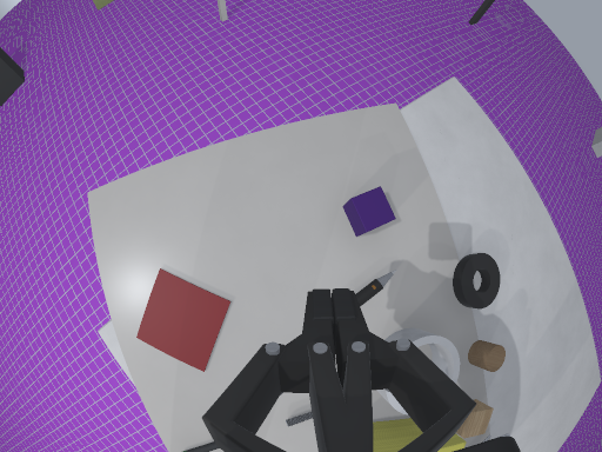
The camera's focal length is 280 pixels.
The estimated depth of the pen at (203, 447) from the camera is 24 cm.
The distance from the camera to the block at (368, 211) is 28 cm.
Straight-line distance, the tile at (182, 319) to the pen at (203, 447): 16 cm.
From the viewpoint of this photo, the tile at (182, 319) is 27 cm away.
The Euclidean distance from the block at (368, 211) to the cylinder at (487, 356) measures 24 cm.
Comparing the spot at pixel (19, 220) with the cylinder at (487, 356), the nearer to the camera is the cylinder at (487, 356).
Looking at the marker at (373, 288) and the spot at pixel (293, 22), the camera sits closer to the marker at (373, 288).
